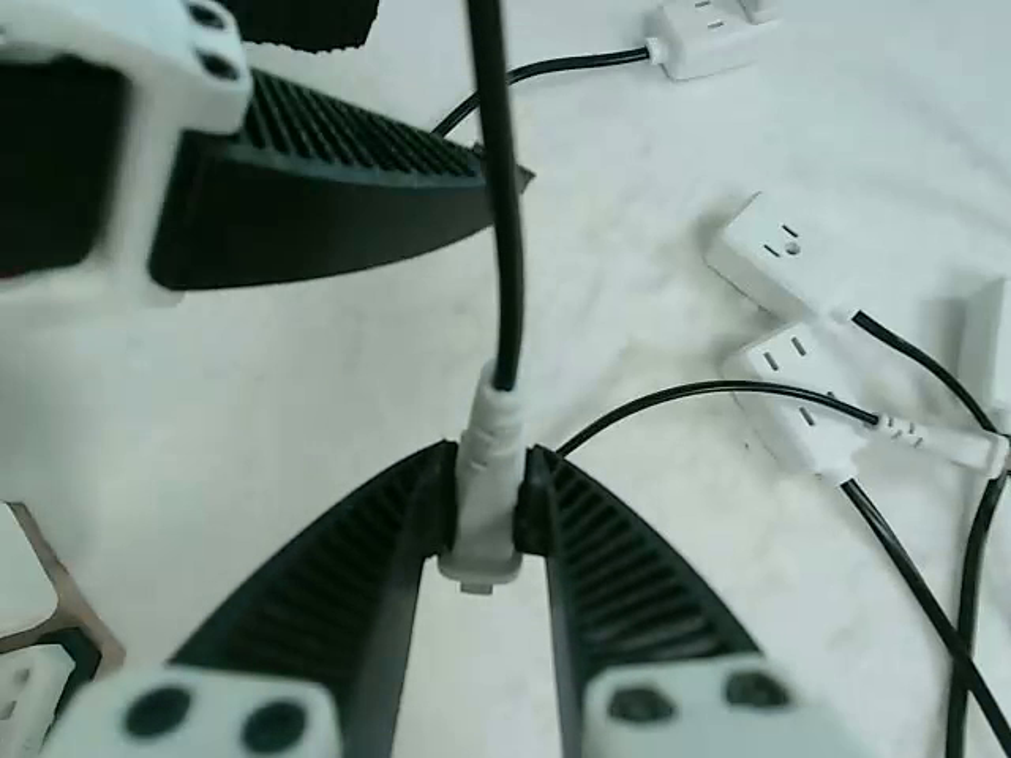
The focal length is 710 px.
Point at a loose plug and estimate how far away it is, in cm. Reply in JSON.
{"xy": [935, 447], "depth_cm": 26.0}
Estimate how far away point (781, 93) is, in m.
0.316
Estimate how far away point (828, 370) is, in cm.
26.5
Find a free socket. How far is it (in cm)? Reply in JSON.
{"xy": [777, 251], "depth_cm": 27.4}
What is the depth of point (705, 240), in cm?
28.8
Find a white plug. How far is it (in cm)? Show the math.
Position in the image: (485, 545)
Edges: (455, 470), (522, 473)
Apparent span = √((522 − 455)² + (473 − 470)²) = 67 px
Actual span ≈ 1.2 cm
Distance from the camera = focal length × actual span ÷ apparent span = 710 × 1.2 ÷ 67 = 12.7 cm
